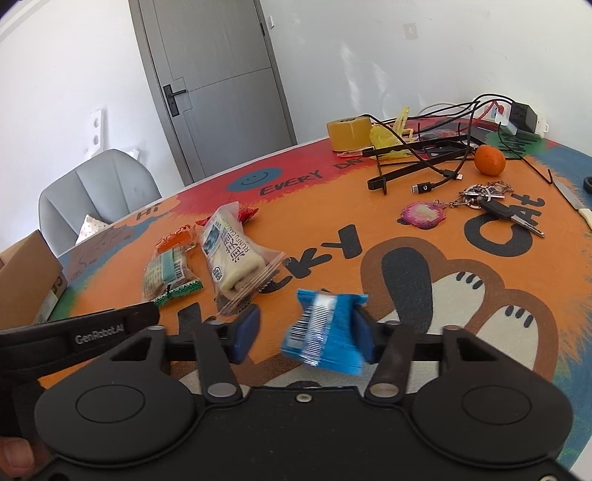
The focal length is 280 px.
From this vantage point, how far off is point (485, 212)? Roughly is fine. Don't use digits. twenty-three centimetres
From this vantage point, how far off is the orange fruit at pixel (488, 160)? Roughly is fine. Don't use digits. twenty-seven centimetres
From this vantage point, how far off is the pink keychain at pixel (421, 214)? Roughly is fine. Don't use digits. twenty-four centimetres
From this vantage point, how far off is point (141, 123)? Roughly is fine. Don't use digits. one hundred forty-nine centimetres
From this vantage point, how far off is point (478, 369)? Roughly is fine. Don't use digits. six centimetres
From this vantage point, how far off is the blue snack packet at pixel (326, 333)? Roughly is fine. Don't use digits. twelve centimetres
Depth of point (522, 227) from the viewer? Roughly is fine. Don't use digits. nineteen centimetres
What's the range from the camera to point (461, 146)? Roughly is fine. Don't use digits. thirty-six centimetres
